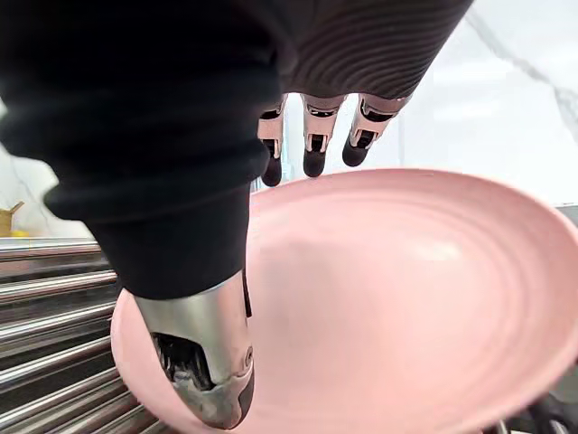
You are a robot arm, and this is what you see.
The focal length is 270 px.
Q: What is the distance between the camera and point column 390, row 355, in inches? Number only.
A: 4.4
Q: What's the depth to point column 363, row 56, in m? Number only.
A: 0.074
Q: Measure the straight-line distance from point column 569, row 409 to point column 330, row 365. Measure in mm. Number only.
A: 94
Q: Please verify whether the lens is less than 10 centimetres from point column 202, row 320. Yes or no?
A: Yes
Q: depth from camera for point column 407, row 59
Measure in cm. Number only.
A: 7.7
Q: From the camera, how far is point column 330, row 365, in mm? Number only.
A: 115
